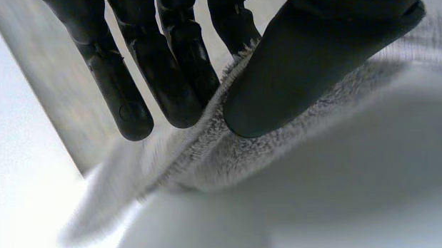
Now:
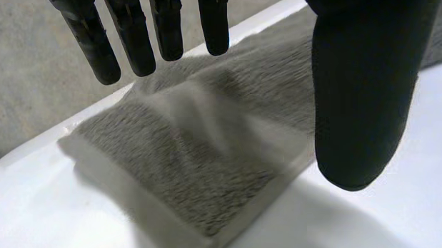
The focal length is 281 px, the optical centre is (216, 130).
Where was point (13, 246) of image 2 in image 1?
out of view
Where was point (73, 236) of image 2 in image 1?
out of view
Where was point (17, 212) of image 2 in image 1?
out of view
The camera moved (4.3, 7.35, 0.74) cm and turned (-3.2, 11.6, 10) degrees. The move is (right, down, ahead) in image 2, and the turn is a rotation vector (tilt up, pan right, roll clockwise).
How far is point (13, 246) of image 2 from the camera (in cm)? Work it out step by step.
In image 1: out of view, so can't triangulate
Depth ≈ 22.1 cm
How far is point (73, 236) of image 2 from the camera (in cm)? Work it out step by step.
In image 1: out of view, so can't triangulate
Depth ≈ 19.3 cm
